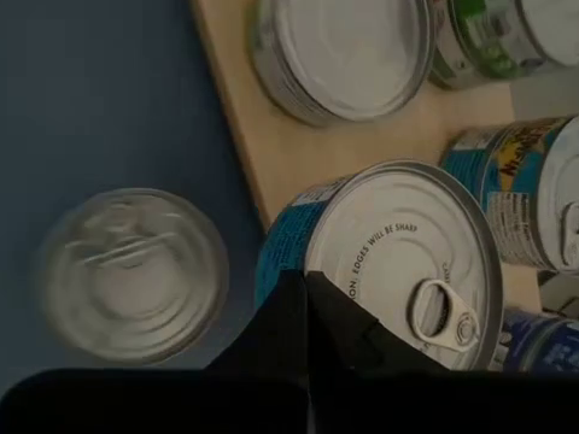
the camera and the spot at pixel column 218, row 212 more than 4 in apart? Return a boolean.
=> True
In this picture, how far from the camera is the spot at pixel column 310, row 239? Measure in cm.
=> Approximately 10.8 cm.
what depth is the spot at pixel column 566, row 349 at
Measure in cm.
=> Close to 24.7 cm.
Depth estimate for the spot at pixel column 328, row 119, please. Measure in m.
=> 0.181 m.
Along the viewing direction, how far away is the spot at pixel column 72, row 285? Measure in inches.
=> I'd estimate 6.5 in.
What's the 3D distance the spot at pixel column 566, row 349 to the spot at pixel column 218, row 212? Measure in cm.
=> Looks like 22.5 cm.
